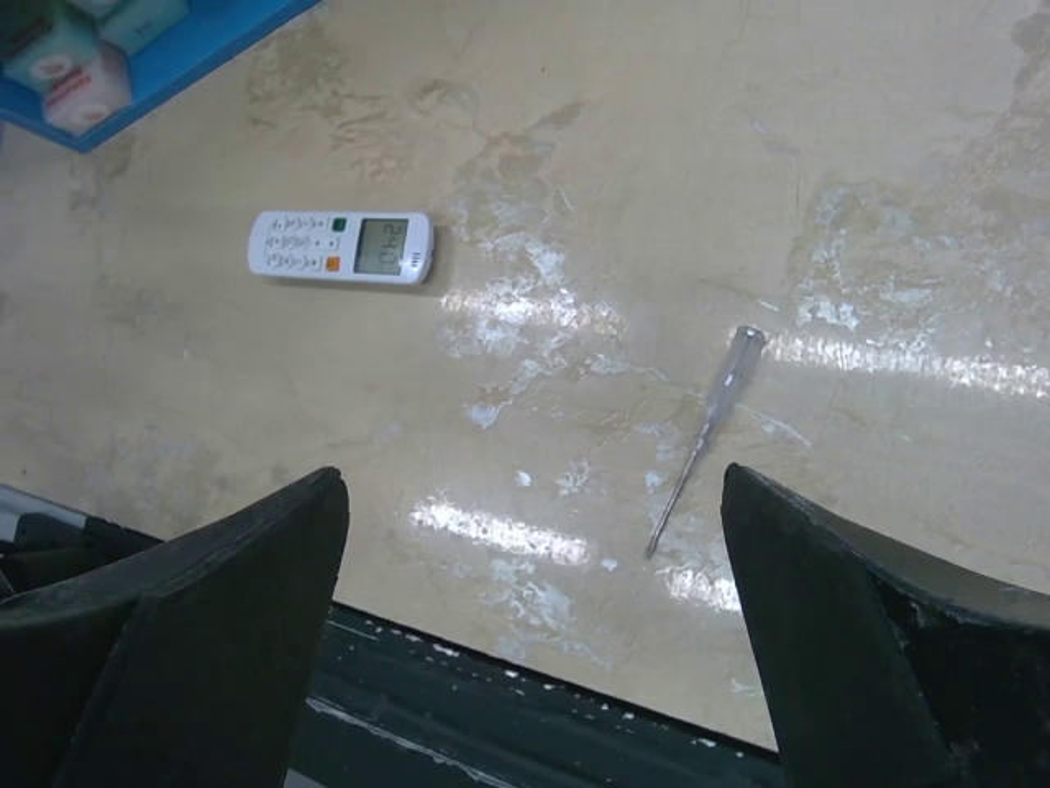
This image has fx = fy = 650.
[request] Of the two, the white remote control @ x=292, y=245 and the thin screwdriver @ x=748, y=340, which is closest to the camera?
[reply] the thin screwdriver
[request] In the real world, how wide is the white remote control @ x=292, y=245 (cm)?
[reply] 4.5 cm
